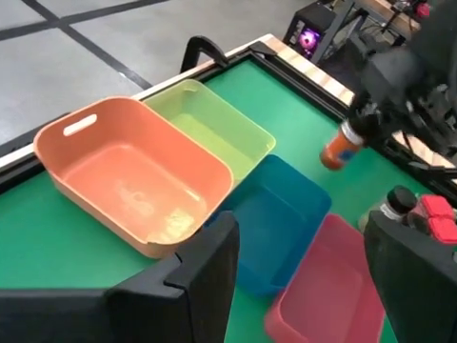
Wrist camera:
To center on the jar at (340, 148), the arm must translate right.
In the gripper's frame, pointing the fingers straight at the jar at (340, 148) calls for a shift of 0.088 m to the right and 0.061 m down.
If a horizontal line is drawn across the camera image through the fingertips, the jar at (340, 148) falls above it.
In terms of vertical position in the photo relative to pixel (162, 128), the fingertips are further down.
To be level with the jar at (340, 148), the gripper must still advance 0.340 m.
